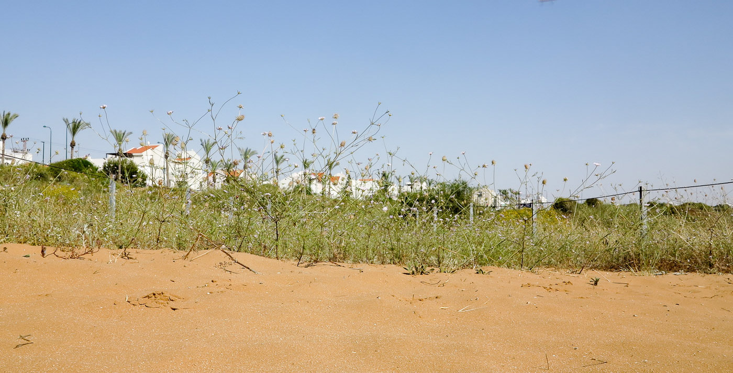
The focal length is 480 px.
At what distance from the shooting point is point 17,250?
328 centimetres

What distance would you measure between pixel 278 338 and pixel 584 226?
4669mm

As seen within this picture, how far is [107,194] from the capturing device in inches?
258

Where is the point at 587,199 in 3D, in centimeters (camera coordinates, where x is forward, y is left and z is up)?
(749, -343, -21)

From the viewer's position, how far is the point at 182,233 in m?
4.32

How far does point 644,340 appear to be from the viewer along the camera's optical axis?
79.0 inches

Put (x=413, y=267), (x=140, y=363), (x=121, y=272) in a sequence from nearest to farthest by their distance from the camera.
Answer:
1. (x=140, y=363)
2. (x=121, y=272)
3. (x=413, y=267)

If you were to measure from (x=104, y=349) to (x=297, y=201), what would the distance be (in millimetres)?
2577

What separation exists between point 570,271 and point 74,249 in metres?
3.83

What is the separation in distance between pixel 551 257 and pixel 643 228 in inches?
41.1

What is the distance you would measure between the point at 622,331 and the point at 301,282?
1.72 meters

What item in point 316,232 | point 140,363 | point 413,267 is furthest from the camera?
point 316,232

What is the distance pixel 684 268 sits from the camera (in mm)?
4391

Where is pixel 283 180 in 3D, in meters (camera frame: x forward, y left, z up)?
(4.51, 0.77, 0.05)

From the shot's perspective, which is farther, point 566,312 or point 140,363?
point 566,312

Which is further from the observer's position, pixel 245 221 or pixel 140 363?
pixel 245 221

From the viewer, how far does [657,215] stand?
15.7 feet

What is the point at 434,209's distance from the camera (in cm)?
471

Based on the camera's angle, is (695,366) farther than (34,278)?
No

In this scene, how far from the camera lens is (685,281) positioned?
12.0 ft

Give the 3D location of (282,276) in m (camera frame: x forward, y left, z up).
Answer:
(3.05, 0.53, -0.57)

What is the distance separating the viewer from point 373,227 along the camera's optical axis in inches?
177

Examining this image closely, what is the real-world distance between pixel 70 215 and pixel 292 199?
88.5 inches
